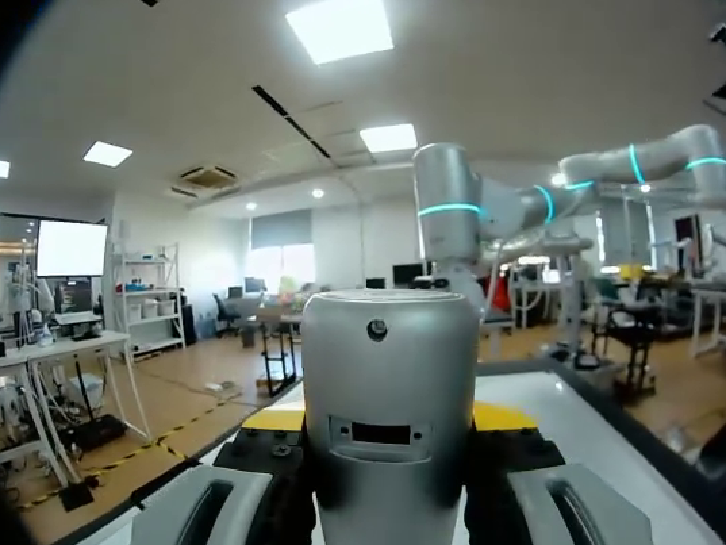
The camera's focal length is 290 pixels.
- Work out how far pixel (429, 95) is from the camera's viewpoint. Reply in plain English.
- Roughly 2.25 m from the viewpoint.
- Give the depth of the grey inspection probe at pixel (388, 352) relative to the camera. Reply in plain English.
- 0.07 m, roughly.
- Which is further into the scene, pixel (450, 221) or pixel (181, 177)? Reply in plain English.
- The farther one is pixel (181, 177).
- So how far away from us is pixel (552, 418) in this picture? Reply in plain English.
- Maybe 0.35 m.
